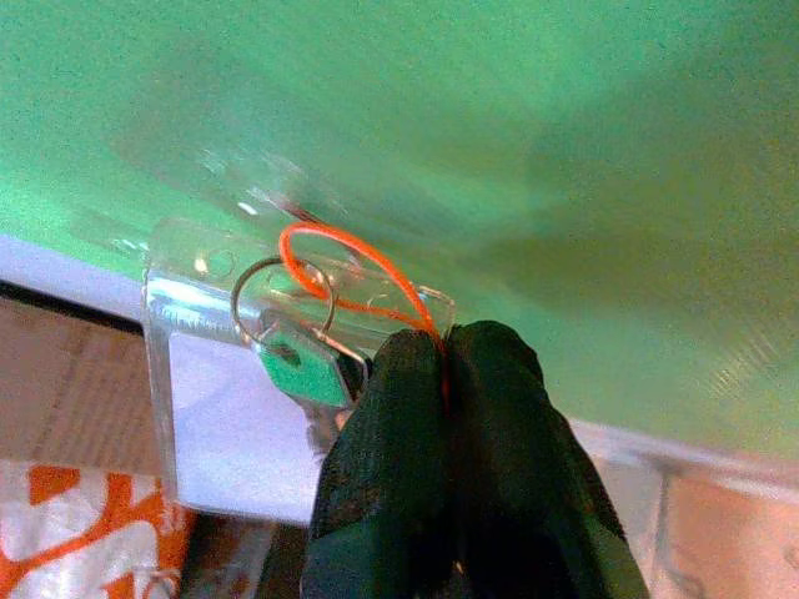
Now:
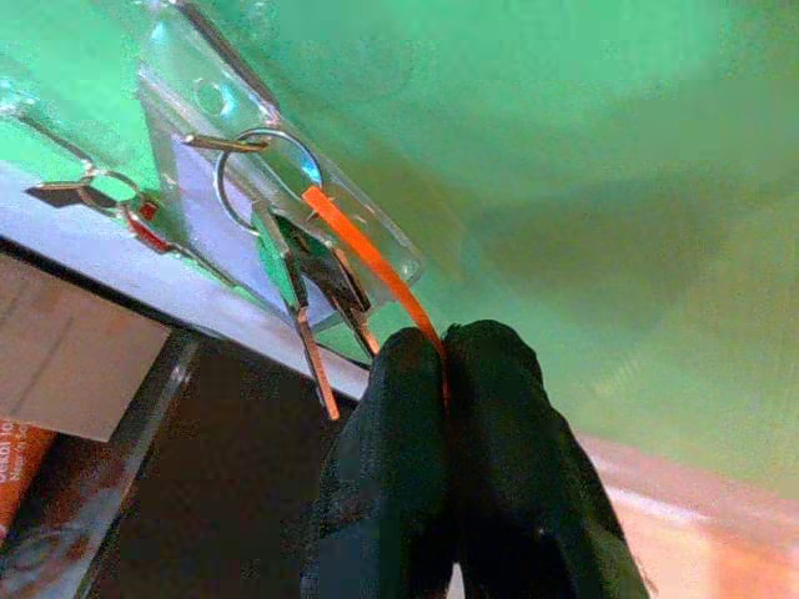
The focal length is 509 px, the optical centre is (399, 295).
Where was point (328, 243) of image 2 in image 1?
hidden
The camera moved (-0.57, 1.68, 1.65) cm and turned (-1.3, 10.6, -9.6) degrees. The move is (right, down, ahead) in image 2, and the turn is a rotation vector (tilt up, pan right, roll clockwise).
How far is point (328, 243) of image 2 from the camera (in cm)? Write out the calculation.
In image 1: hidden, so can't triangulate
Depth ≈ 10.6 cm
